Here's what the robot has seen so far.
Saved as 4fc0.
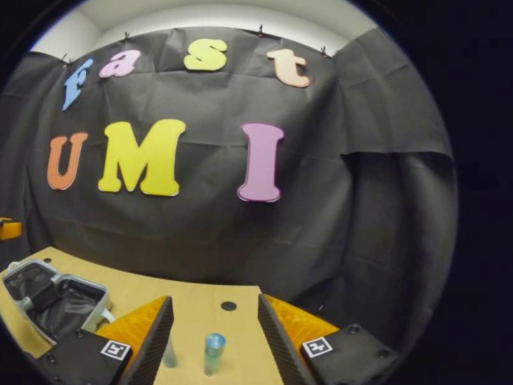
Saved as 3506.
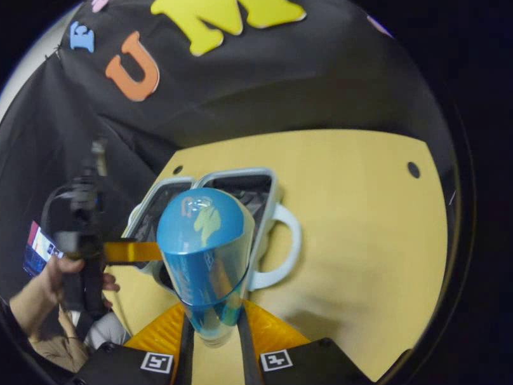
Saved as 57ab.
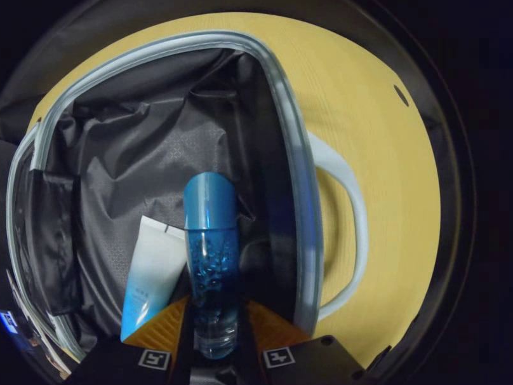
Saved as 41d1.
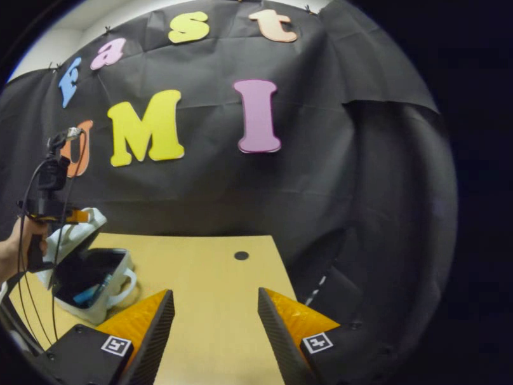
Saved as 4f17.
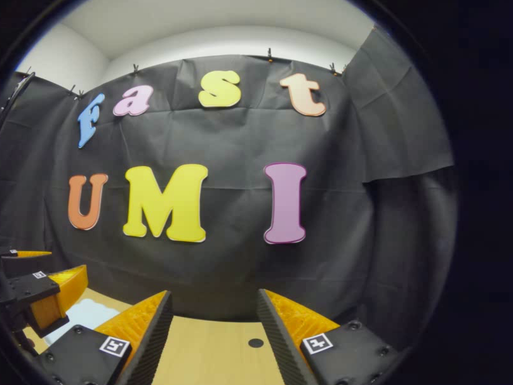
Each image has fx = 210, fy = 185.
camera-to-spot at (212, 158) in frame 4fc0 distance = 76cm
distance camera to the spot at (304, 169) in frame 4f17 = 74cm
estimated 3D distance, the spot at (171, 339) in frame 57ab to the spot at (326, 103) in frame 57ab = 30cm
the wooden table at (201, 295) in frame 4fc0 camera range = 64cm
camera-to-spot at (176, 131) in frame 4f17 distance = 72cm
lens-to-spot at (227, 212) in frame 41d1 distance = 86cm
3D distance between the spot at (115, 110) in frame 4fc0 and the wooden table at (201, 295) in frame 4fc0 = 91cm
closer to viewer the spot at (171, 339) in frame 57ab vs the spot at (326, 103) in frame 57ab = the spot at (171, 339) in frame 57ab
